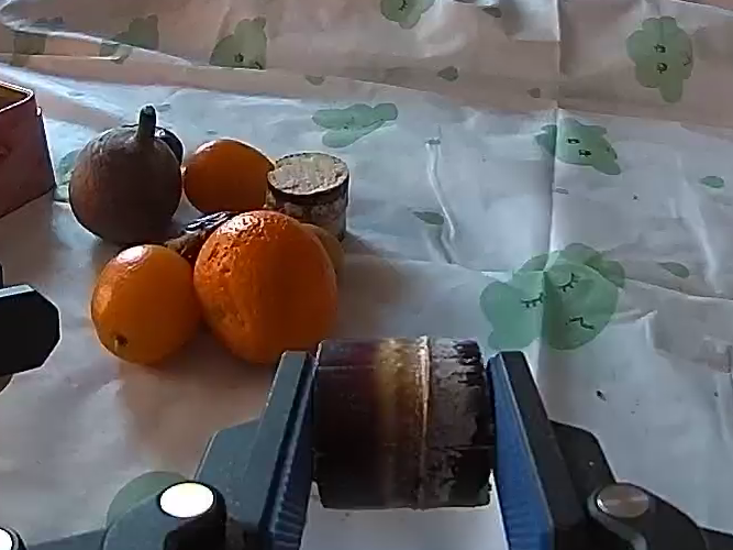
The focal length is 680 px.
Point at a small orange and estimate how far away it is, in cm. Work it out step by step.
Pixel: (264, 275)
Endpoints: (202, 311), (329, 260)
Apparent span = √((329 − 202)² + (311 − 260)²) = 137 px
Real span ≈ 4.1 cm
Depth = focal length × real span ÷ apparent span = 680 × 4.1 ÷ 137 = 20.4 cm
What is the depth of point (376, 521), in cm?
15.3
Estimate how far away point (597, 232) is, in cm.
26.6
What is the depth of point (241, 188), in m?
0.277
